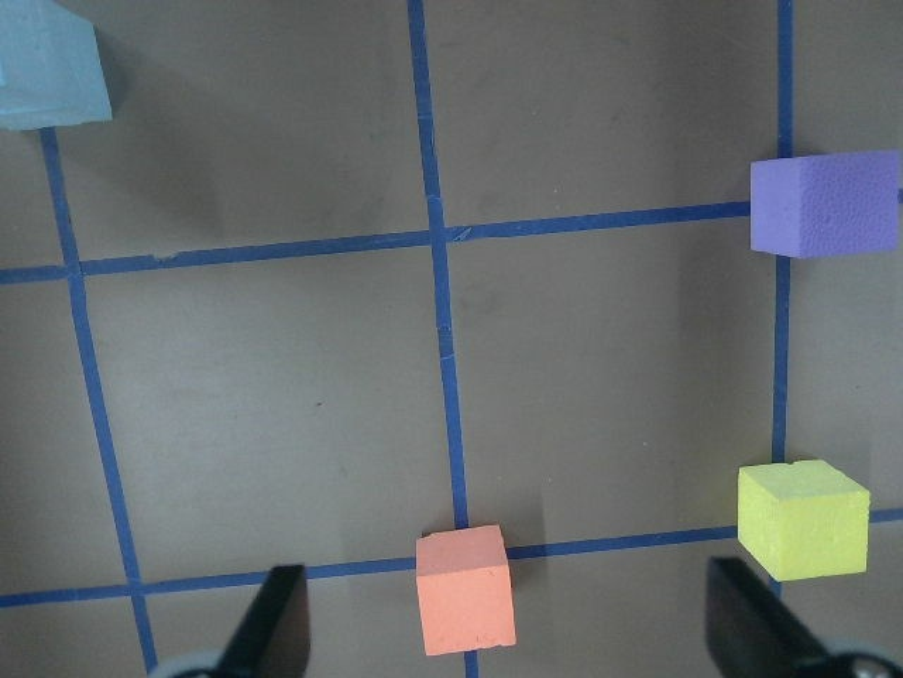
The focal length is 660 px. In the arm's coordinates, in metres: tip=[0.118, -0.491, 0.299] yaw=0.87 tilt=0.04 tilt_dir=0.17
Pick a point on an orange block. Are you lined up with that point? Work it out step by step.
Orange block: pixel (462, 564)
Where the gripper would land: (458, 362)
Offset right in the image ≈ -0.002 m
Offset up in the image ≈ -0.128 m
Image right, in the arm's axes = (cos(yaw), sin(yaw)) = (cos(0.87), sin(0.87)) = (0.645, 0.764)
Image up, in the arm's axes = (-sin(yaw), cos(yaw)) = (-0.764, 0.645)
Move = offset right × image right + offset up × image up = -0.002 × (0.645, 0.764) + (-0.128) × (-0.764, 0.645) = (0.097, -0.084) m
Target = tip + move = (0.118, -0.491) + (0.097, -0.084) = (0.215, -0.575) m
Distance to move = √(0.097² + (-0.084)²) = 0.128 m
Lined up (within 0.02 m)? 0.128 ≥ 0.02, so no
